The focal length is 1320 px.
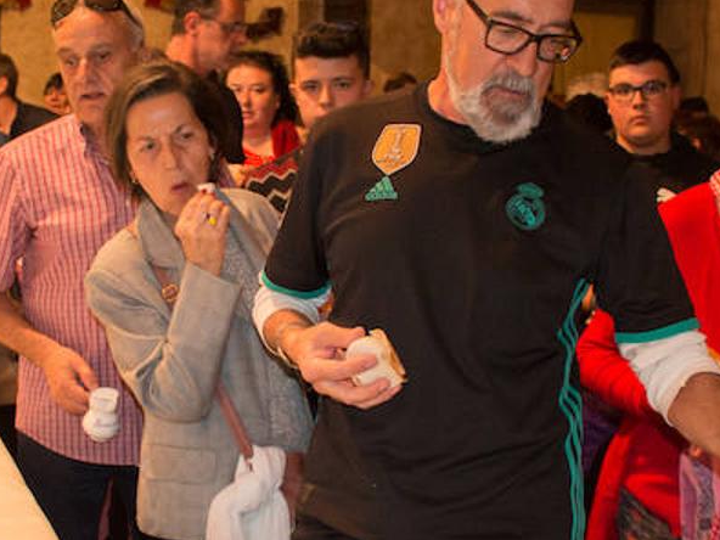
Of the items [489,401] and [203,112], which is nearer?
[489,401]

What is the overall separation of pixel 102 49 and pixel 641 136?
172cm

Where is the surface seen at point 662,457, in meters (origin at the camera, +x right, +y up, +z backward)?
(0.58, -0.36, -2.59)

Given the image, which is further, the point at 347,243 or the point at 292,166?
the point at 292,166

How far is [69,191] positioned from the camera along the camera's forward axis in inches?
115

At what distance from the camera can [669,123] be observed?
4142 millimetres

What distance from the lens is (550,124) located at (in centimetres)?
204

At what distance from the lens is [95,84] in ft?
10.2

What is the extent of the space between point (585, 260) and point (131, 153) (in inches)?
42.7

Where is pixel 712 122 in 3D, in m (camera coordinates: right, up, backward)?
(1.72, 0.72, -6.68)

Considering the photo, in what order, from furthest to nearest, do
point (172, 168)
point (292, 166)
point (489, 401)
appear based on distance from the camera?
point (292, 166) → point (172, 168) → point (489, 401)

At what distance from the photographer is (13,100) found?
6307 mm

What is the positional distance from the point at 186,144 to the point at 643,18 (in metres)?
9.17

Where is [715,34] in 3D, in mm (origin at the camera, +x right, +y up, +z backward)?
(2858, 1889, -11064)

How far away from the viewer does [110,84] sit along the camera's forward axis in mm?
3142

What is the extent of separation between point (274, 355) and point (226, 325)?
0.12 metres

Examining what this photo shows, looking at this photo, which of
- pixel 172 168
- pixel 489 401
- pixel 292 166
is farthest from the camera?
pixel 292 166

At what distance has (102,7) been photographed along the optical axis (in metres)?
3.21

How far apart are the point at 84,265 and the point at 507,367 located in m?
1.29

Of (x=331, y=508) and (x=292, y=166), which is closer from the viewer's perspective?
(x=331, y=508)

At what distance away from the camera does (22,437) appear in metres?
2.95

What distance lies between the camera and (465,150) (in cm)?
200

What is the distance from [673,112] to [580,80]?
6.13 ft
